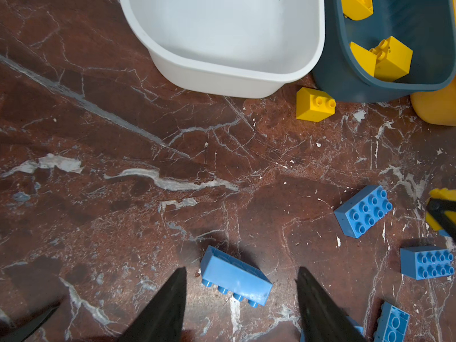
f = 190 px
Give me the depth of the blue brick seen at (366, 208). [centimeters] ~22.5 cm.
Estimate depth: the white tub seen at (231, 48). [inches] ~8.5 in.
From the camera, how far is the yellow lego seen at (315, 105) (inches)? ~8.1 in.
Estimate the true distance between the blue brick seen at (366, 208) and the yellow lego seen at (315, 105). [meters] ~0.128 m.
